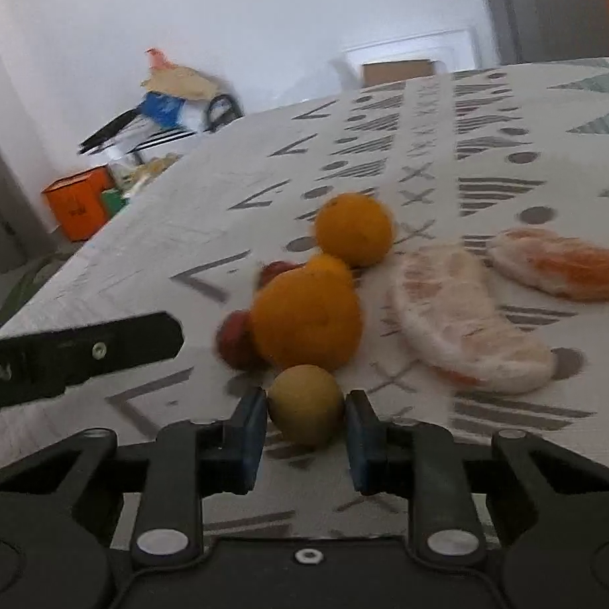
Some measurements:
The width across the small orange seen at (355, 230) works out to 3.7 cm.
Of the small orange seen at (355, 230) and the small yellow-green fruit seen at (303, 395), the one in front from the camera's view is the small yellow-green fruit.
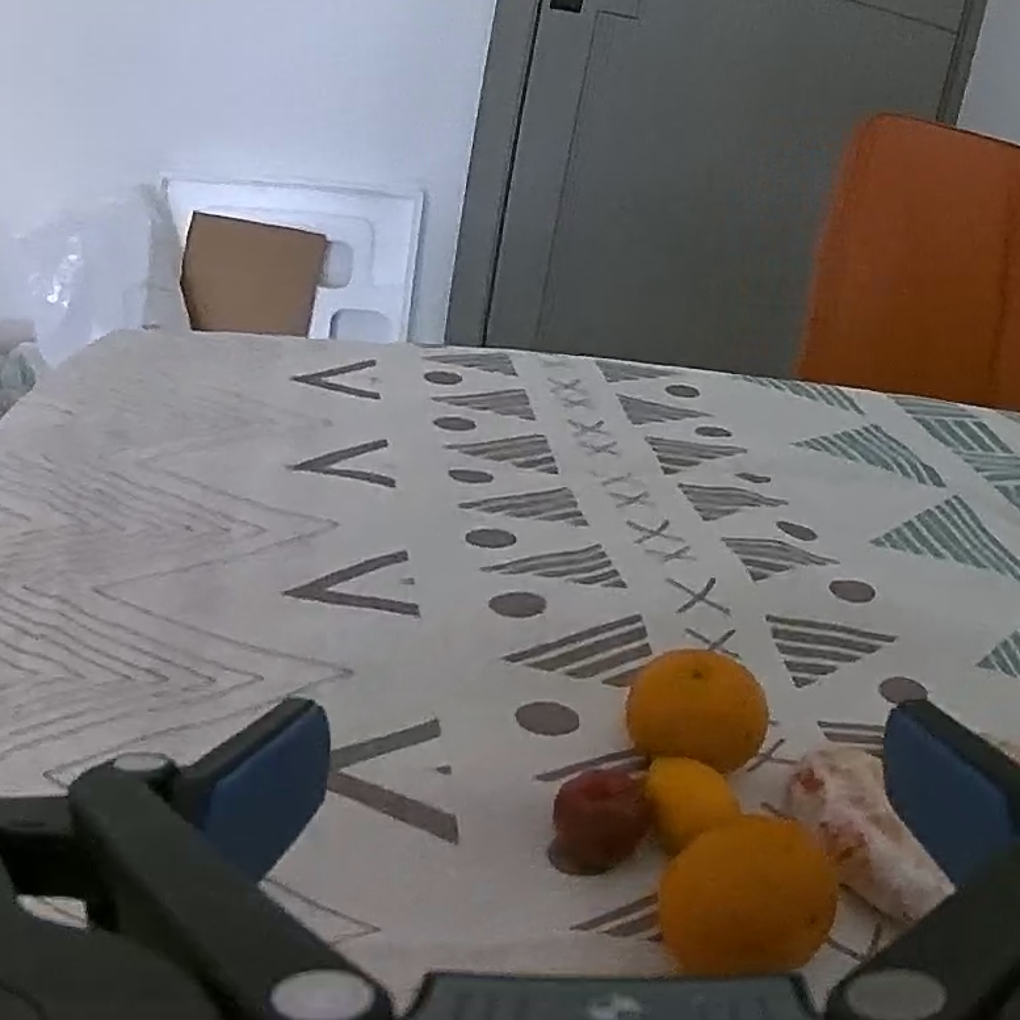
The width across the firm orange seen at (697, 702) works out to 3.9 cm.
Of the red fruit and the cloth seen at (449, 548), the one in front from the camera's view is the red fruit.
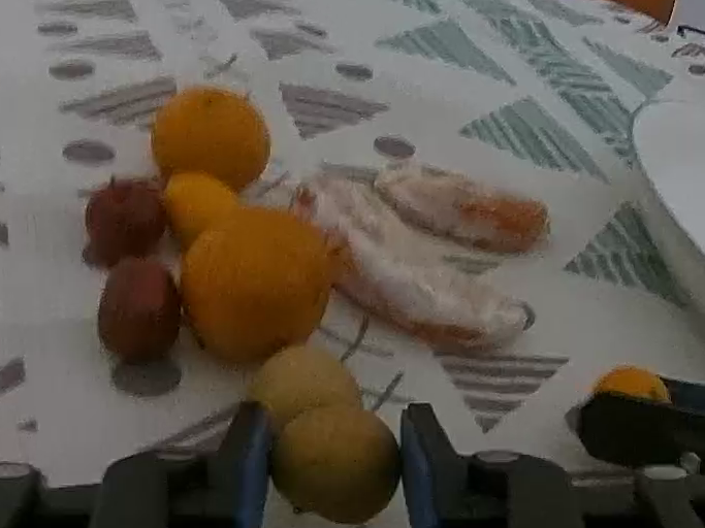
Of the yellowish-green fruit seen at (333, 456) and the small orange seen at (213, 130), the one in front from the camera's view is the yellowish-green fruit.
